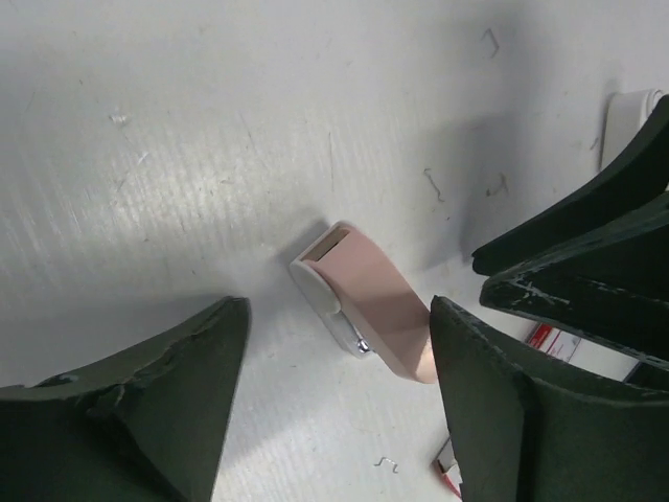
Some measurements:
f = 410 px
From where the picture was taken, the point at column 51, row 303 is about 4.7 in away.
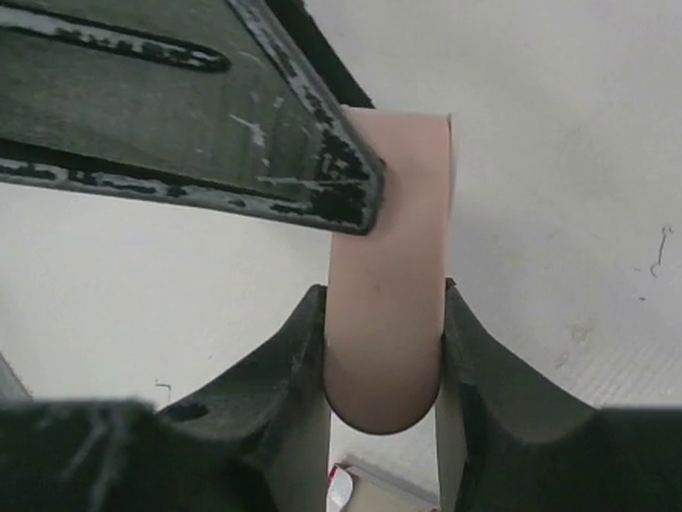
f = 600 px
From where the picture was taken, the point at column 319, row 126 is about 3.9 in away.
